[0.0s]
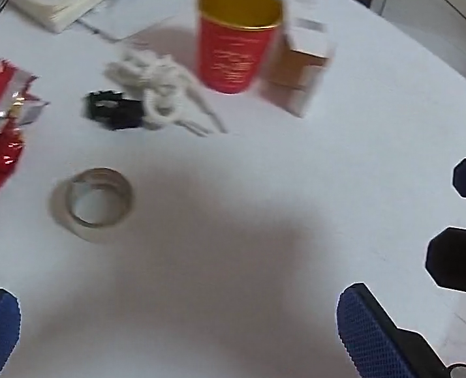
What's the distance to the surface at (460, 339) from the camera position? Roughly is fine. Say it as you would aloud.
one hundred four centimetres
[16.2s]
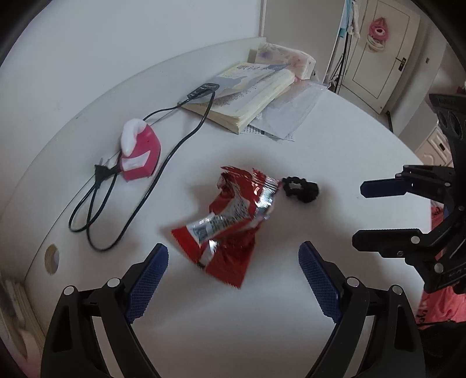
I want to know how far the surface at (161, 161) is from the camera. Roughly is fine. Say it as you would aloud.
twenty-four centimetres
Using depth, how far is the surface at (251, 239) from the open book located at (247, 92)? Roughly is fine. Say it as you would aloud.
twenty-four centimetres
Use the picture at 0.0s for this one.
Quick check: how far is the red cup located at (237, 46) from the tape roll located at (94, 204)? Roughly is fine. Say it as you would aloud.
sixteen centimetres
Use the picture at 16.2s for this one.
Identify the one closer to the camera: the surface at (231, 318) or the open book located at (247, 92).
the surface at (231, 318)
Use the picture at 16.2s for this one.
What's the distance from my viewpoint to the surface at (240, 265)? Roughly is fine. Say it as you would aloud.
seventeen centimetres
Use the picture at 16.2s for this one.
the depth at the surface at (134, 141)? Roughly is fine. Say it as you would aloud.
nineteen centimetres
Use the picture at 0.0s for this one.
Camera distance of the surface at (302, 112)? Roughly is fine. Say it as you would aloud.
thirty-four centimetres
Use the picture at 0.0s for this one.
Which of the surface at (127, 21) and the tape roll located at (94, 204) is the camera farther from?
the surface at (127, 21)
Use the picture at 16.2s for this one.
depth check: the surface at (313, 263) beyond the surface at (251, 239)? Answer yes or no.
no
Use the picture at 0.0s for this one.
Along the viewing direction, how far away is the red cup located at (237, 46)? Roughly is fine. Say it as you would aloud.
twenty-nine centimetres
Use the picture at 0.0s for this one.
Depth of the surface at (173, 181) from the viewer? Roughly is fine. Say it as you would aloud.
twenty-nine centimetres
